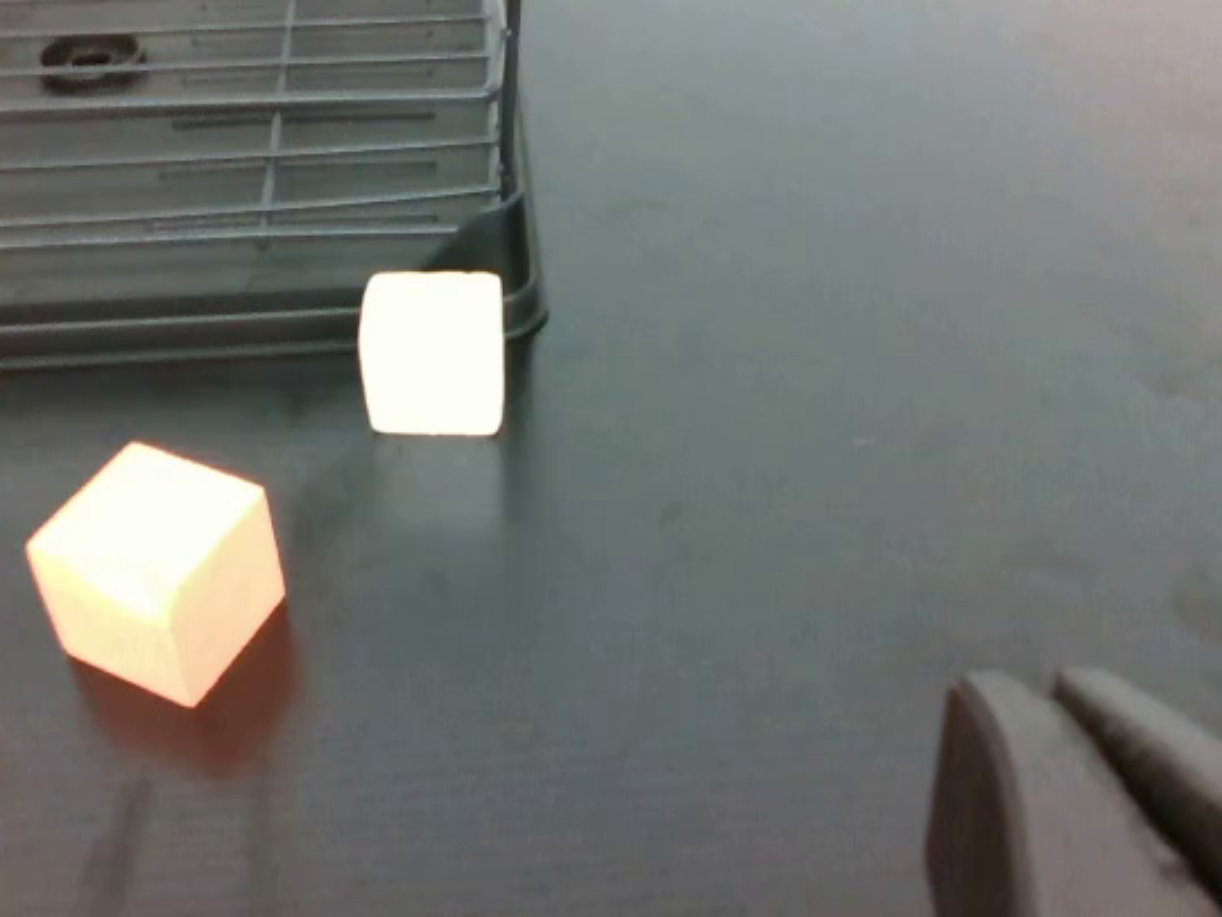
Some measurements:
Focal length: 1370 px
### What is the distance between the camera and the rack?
Estimated at 0.487 m.

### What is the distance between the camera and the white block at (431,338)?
Estimated at 0.370 m.

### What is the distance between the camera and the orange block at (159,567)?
Estimated at 0.298 m.

